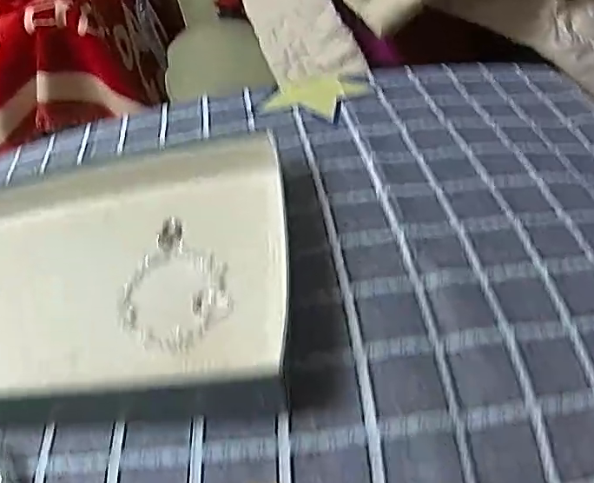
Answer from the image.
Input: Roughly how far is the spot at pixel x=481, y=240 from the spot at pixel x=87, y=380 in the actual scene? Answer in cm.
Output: Just about 24.0 cm.
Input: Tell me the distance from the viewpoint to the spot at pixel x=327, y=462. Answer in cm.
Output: 21.2 cm, roughly.
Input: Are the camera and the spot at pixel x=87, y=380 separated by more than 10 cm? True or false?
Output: True.
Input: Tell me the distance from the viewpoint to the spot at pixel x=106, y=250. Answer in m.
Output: Depth: 0.340 m.
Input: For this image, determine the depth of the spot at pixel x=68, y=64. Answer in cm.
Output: That's 89.4 cm.
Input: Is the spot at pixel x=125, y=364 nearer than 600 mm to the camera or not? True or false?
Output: True.
